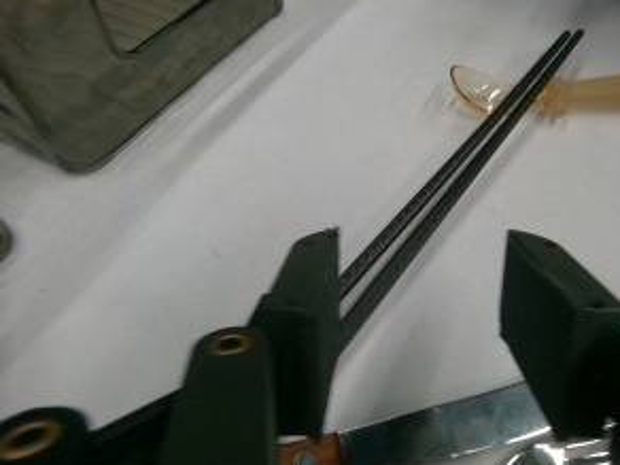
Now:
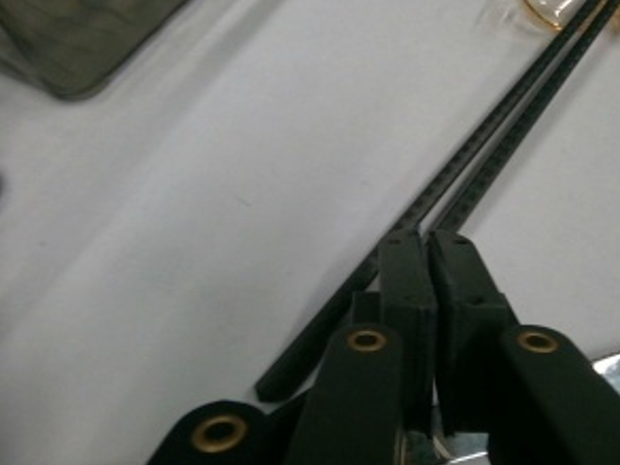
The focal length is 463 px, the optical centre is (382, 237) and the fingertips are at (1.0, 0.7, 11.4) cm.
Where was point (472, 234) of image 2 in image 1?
[411, 280]
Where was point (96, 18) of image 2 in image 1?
[106, 107]
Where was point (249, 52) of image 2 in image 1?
[231, 133]
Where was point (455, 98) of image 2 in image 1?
[401, 169]
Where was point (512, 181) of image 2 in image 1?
[449, 237]
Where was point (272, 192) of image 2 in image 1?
[244, 247]
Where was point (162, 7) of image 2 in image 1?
[161, 98]
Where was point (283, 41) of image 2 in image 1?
[260, 124]
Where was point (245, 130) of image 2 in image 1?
[223, 197]
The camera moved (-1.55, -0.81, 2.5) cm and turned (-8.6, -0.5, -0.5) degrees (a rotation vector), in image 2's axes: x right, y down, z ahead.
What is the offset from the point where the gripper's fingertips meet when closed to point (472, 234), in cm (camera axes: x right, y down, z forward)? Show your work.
In image 1: (411, 280)
Lens distortion: small
With the camera's turn undone = (411, 280) rotated by (8.6, 0.5, 0.5) degrees = (415, 211)
Disparity in x = 415 - 472 = -57 px
Pixels from centre = 415 - 382 = 33 px
Depth = (focal length * move right - pixels from centre * move ahead) / disparity = (463 * (-1.55) - 33 * 2.5) / (-57) = (-717.65 - 82.5) / (-57) = -800.15 / (-57) = 14.0 cm
Right of the camera = (x - centre x) * depth / focal length = (472 - 382) * 14.0 / 463 = 2.7 cm
Down from the camera = (y - centre y) * depth / focal length = (234 - 237) * 14.0 / 463 = -0.1 cm
From the fingertips = (right, down, depth) - fingertips = (2.7, -0.1, 14.0) - (1.0, 0.7, 11.4) = (1.7, -0.8, 2.6) cm
Would closing now pinch that exact spot? no
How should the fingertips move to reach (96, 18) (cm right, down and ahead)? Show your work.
In image 1: (106, 107)
Lens distortion: small
With the camera's turn undone = (106, 107) rotated by (8.6, 0.5, 0.5) degrees = (98, 26)
Disparity in y = 26 - 18 = 8 px, too small to triangulate
Estimated depth ~ 13.9 cm
Right of the camera ~ -8.7 cm
Down from the camera ~ -6.7 cm
From the fingertips = (right, down, depth) - fingertips = (-8.7, -6.7, 13.9) - (1.0, 0.7, 11.4) = (-9.7, -7.4, 2.5) cm
Would closing now pinch that exact spot? no
